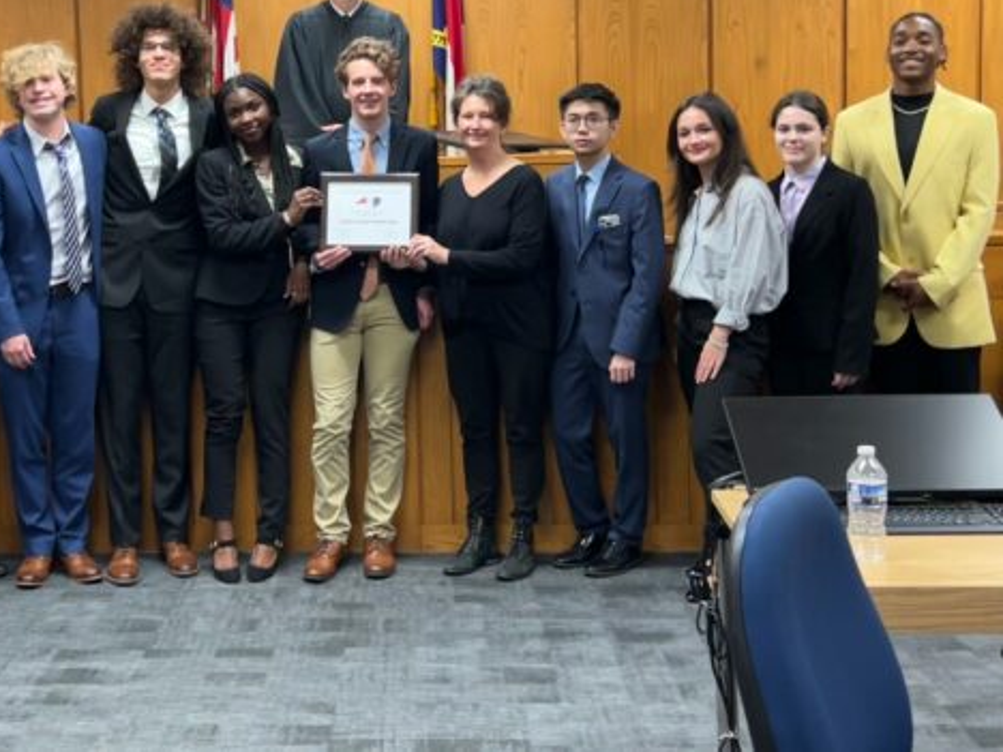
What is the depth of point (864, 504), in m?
2.559
